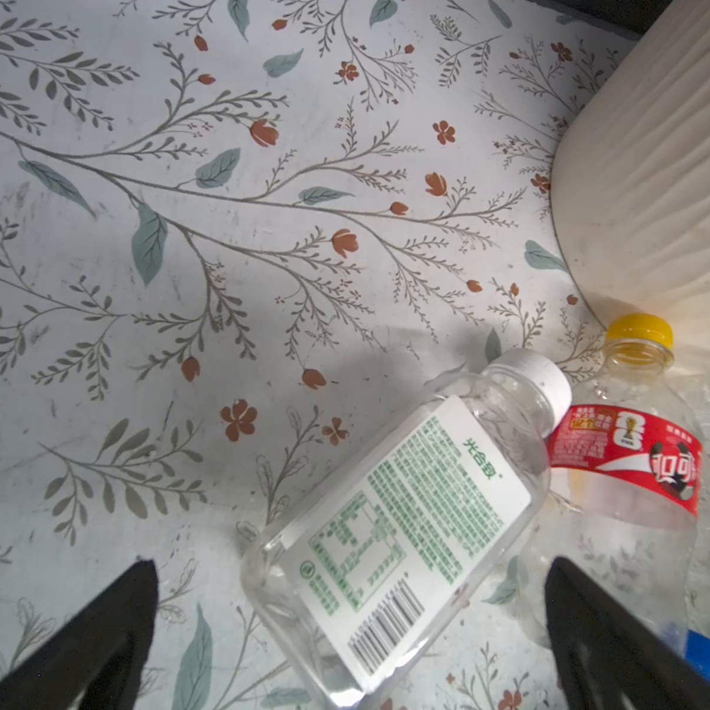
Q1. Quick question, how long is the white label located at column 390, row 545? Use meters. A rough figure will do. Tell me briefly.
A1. 0.09 meters or so.

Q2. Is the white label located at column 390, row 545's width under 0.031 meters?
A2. no

